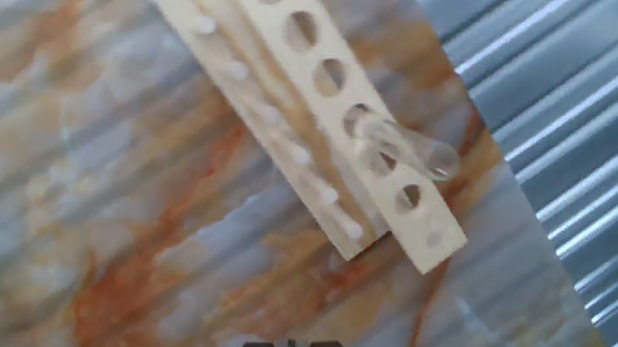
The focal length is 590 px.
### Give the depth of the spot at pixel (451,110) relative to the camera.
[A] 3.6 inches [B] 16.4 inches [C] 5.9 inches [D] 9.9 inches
B

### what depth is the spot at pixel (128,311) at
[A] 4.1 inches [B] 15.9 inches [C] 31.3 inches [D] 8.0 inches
B

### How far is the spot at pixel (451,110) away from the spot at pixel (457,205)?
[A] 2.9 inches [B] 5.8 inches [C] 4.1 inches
A

